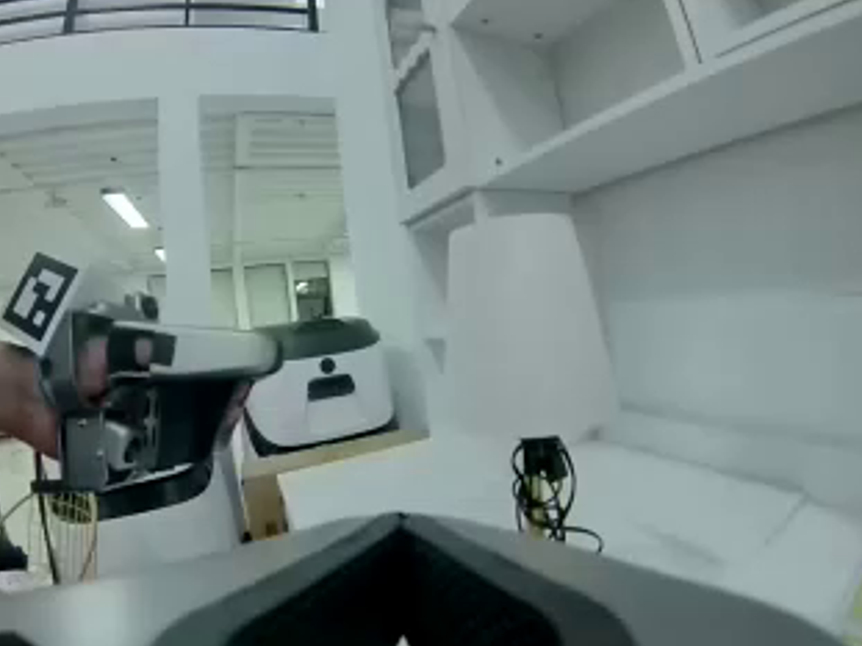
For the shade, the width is 12.9 cm.
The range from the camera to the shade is 31.6 cm.
